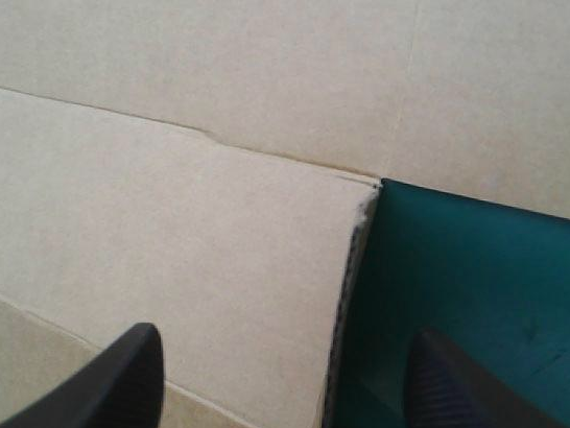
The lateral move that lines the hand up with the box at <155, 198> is 6.0 centimetres left.
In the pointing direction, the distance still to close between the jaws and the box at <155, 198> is 12.9 centimetres.
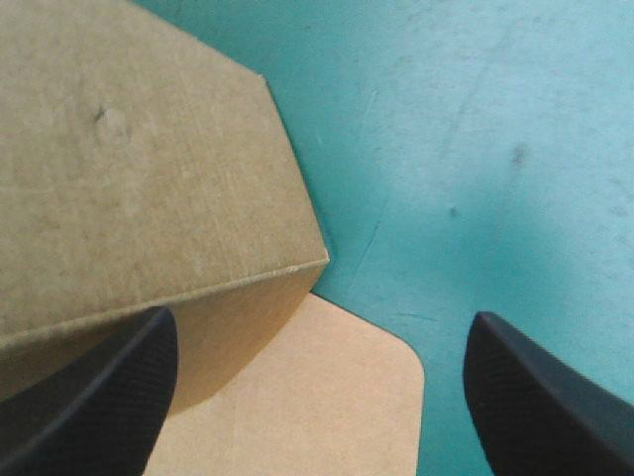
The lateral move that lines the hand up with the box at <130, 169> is 5.2 centimetres left.
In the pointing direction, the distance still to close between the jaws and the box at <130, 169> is 2.8 centimetres.
